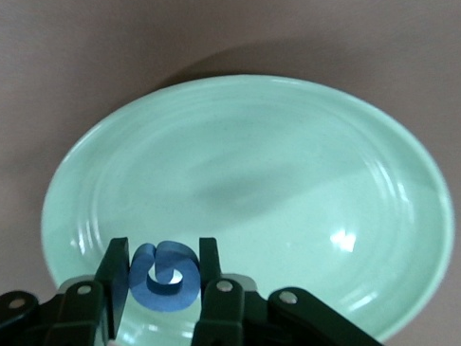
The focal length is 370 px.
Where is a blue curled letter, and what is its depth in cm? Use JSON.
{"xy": [162, 297], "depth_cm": 14.4}
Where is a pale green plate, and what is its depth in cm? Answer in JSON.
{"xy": [321, 198], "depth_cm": 19.2}
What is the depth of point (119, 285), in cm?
13.3
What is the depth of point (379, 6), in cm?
15.0
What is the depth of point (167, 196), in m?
0.197
